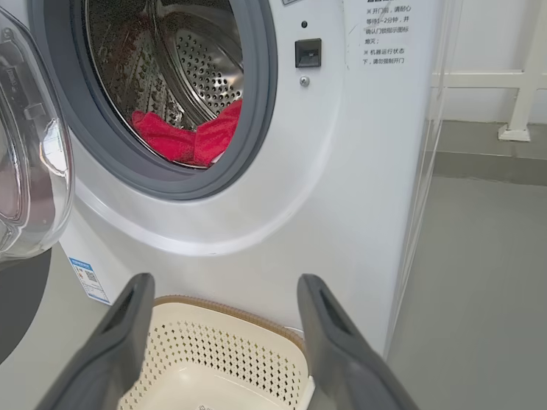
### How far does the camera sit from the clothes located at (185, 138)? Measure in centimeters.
54.0 cm from the camera.

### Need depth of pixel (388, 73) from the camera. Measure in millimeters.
Roughly 303 mm.

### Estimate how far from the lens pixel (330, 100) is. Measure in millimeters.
Roughly 345 mm.

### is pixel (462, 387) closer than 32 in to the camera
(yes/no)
Yes.

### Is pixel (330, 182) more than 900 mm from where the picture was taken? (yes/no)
No.

